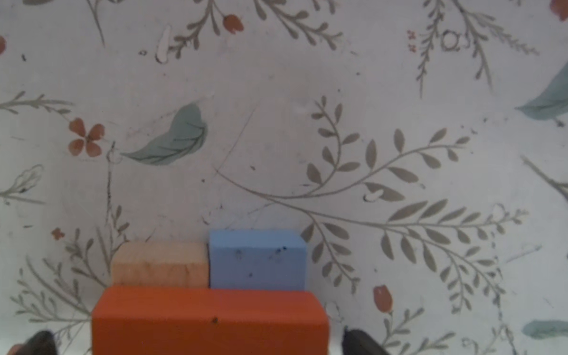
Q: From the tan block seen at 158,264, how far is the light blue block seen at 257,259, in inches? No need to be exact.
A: Looks like 1 in.
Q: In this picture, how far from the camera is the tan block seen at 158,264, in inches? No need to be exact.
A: Around 3 in.
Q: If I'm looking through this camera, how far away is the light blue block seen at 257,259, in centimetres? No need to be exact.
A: 10 cm or so.
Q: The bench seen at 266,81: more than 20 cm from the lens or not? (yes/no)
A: no
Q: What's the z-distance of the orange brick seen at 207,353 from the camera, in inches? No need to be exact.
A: I'd estimate 3 in.
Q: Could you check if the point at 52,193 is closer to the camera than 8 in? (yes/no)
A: yes
